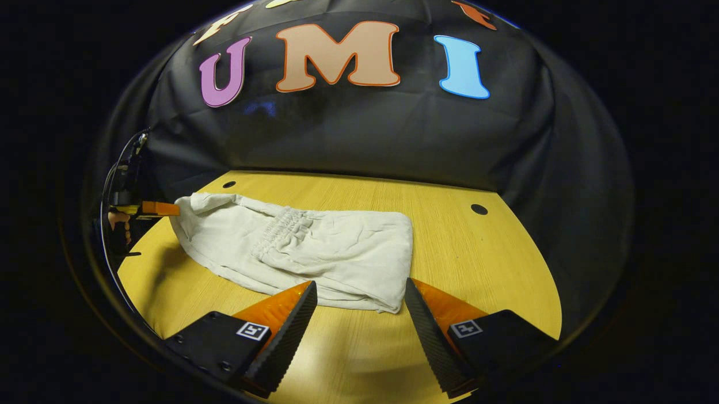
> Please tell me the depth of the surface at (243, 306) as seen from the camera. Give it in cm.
I'd estimate 20.6 centimetres.
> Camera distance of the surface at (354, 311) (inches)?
The camera is 8.8 inches from the surface at (354, 311).
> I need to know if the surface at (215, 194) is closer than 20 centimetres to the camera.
No.
